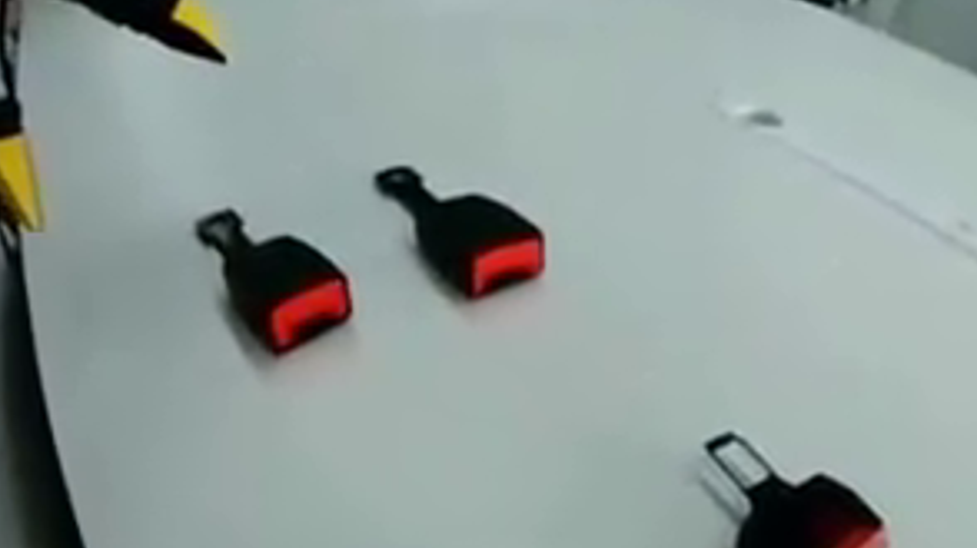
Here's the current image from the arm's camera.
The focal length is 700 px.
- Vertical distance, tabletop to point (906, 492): 0 mm
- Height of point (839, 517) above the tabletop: 30 mm
